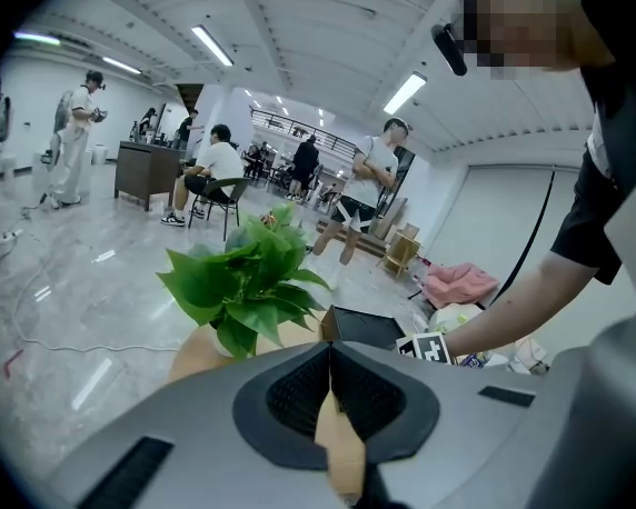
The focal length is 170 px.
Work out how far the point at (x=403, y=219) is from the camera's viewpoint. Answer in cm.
About 406.1 centimeters.

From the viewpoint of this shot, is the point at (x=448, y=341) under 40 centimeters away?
yep

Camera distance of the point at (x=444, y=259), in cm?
253.8 centimeters, roughly.

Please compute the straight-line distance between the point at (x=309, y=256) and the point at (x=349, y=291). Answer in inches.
28.5 inches or so.

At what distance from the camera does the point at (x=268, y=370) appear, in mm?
Approximately 73 millimeters.

